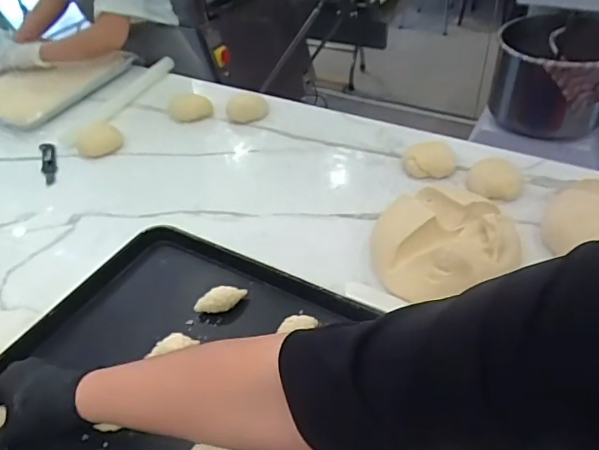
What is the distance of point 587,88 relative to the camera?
155.3 centimetres

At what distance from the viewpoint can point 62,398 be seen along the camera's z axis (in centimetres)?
50.2

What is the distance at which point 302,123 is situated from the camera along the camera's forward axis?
3.688 ft

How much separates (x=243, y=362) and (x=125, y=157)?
83.1 cm

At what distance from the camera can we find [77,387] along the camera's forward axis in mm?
484

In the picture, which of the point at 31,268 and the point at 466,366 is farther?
the point at 31,268

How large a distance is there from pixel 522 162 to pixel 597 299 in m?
0.769

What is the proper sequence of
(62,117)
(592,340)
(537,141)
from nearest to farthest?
(592,340)
(62,117)
(537,141)

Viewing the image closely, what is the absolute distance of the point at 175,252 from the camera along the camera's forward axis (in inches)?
30.23

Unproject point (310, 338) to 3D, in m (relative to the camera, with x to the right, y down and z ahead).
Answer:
(0.009, 0.092, 0.403)

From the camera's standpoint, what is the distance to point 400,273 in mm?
730

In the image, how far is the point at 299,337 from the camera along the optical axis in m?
0.407

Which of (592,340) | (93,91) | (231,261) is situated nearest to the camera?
(592,340)

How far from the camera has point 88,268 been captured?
85.4 centimetres

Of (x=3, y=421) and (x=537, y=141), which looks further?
(x=537, y=141)

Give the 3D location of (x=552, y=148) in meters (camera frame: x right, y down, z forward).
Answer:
(0.891, -0.270, 1.747)

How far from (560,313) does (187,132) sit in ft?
3.365

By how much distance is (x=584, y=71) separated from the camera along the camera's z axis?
1.505 metres

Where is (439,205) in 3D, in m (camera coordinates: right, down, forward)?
(0.223, -0.030, 0.786)

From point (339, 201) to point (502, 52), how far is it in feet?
3.571

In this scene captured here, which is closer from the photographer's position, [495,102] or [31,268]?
[31,268]

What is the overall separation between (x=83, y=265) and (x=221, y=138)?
0.420 meters

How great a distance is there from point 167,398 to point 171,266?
1.142ft
